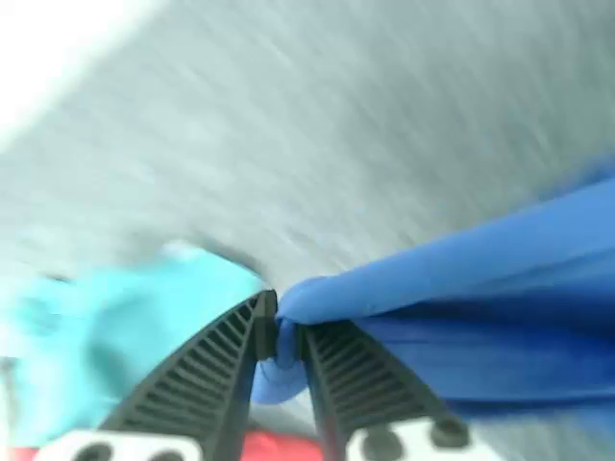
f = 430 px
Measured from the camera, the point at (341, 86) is 30 cm away.
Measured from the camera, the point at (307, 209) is 31 cm away.
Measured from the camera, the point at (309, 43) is 31 cm away.
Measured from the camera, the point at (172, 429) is 8 cm away.
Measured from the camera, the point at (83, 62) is 36 cm away.
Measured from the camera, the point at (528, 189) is 27 cm away.
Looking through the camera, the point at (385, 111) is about 29 cm away.
